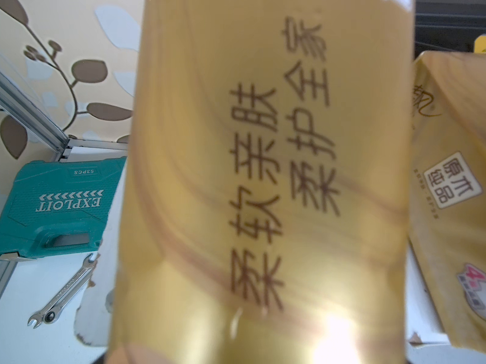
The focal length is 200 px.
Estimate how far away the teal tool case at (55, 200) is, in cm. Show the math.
Actual size ≈ 18.7 cm
Opposite edges: (54, 162), (58, 254)
Size in the image = √((58 - 54)² + (254 - 162)²) = 92 px
Distance = focal length · actual size / size in the image = 200 · 18.7 / 92 = 40.7 cm
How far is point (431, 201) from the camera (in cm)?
12.5
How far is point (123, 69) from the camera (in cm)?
38.3
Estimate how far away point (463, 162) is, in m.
0.108
